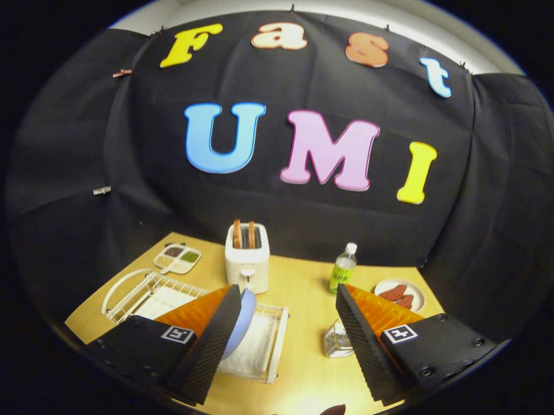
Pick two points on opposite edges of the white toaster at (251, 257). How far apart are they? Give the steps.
Physical size ≈ 11.3 cm
Endpoints: (224, 256), (269, 258)
Size in the image = sqrt((269 - 224)^2 + (258 - 256)^2) = 45 px
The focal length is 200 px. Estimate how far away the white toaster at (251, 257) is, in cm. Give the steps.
Depth = focal length * physical size / size in the image = 200 * 11.3 / 45 = 50.2 cm
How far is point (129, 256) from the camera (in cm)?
71.7
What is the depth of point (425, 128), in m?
0.651
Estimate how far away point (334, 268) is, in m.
0.533
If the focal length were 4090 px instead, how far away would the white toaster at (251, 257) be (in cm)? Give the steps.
Depth = focal length * physical size / size in the image = 4090 * 11.3 / 45 = 1027.0 cm
